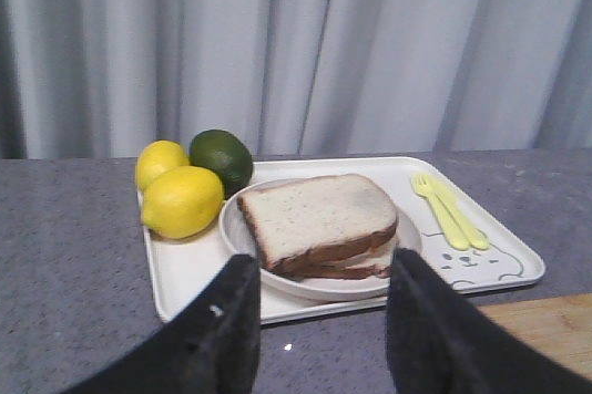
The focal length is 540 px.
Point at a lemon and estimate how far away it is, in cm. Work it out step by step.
Pixel: (182, 200)
Endpoints: (142, 202), (222, 202)
Size in the image = 222 - 142 = 80 px
Physical size ≈ 7.3 cm
Depth = focal length * physical size / size in the image = 540 * 7.3 / 80 = 49.3 cm
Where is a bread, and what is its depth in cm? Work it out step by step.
Pixel: (307, 223)
Endpoints: (252, 234), (397, 222)
Size in the image = sqrt((397 - 252)^2 + (234 - 222)^2) = 145 px
Physical size ≈ 13.1 cm
Depth = focal length * physical size / size in the image = 540 * 13.1 / 145 = 48.8 cm
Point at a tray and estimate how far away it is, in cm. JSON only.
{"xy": [182, 266], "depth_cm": 48.2}
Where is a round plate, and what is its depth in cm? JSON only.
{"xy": [325, 289], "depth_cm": 43.9}
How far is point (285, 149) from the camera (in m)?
0.737
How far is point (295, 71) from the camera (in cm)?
68.5
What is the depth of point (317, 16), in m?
0.663
